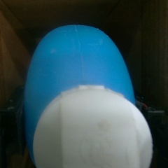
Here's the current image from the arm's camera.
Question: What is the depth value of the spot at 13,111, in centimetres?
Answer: 6.5 cm.

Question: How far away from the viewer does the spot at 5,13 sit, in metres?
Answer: 0.084 m.

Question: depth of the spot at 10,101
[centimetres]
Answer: 7.2 cm.

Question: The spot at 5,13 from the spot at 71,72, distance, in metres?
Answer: 0.057 m.

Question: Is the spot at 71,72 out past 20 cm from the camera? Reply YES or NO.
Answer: NO.

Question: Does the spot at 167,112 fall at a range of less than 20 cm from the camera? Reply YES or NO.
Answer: YES.

